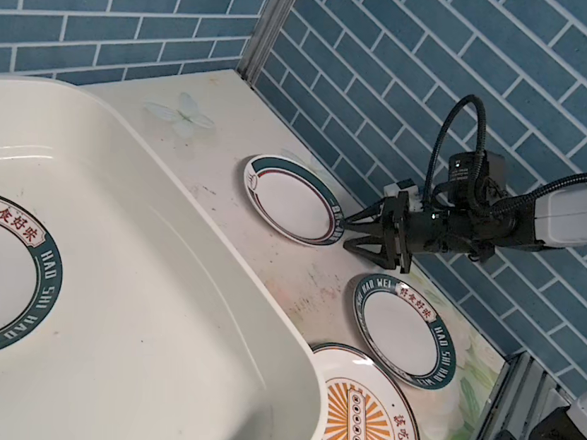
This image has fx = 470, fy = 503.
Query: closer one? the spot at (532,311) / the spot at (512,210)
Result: The spot at (512,210)
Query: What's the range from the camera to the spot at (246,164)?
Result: 76.9 cm
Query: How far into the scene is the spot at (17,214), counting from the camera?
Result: 45.5 cm
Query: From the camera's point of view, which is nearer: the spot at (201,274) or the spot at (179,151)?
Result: The spot at (201,274)
